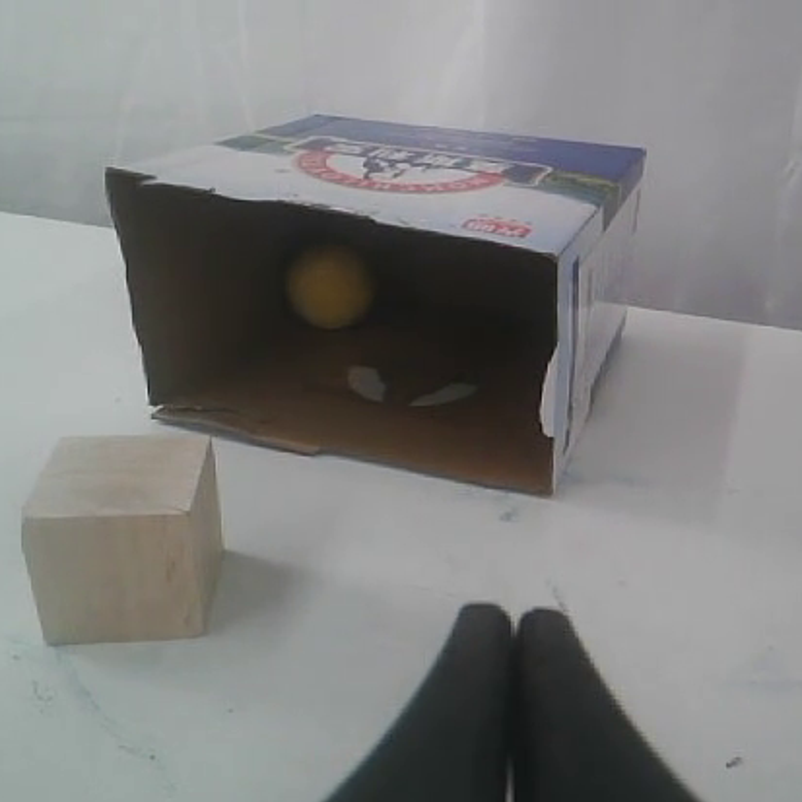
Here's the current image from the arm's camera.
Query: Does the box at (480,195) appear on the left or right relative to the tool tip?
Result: Left.
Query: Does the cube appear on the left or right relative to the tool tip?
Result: Left.
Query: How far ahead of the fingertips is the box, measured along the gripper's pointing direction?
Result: 37.4 cm.
